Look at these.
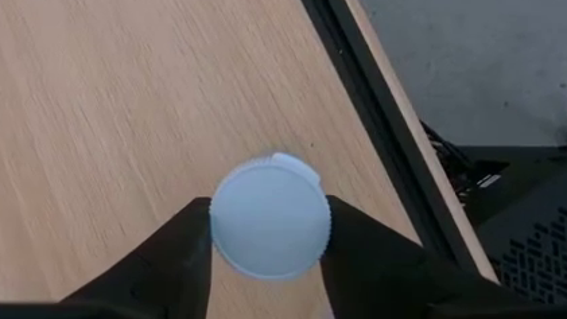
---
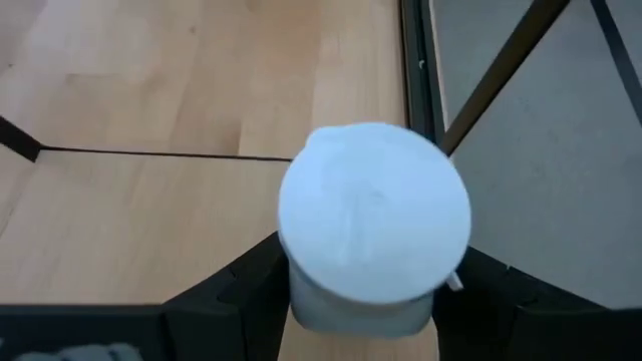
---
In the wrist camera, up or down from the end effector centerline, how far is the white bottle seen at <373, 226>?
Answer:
up: 2.2 centimeters
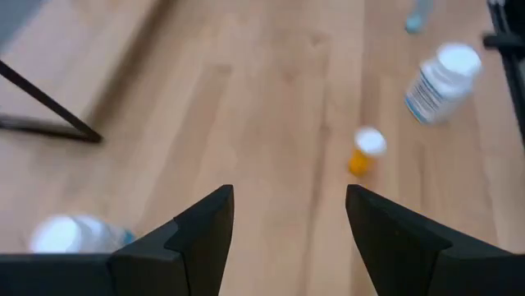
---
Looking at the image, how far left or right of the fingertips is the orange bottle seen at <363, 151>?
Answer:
right: 8.5 centimeters
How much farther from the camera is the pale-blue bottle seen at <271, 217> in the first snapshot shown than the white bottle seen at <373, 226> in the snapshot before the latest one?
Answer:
2.0 centimeters
